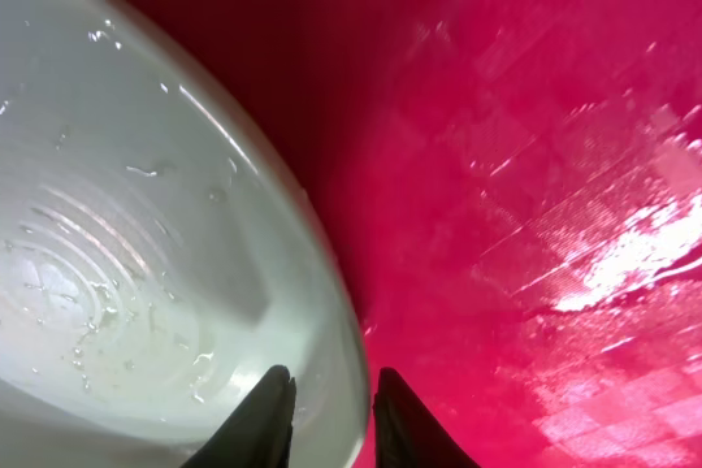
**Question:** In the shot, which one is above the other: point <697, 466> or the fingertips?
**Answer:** the fingertips

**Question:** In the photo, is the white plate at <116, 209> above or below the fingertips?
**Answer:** above

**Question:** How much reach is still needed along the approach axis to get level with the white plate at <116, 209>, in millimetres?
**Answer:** approximately 16 mm

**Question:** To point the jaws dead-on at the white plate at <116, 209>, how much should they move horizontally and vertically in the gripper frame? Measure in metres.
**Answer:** left 0.048 m and up 0.036 m

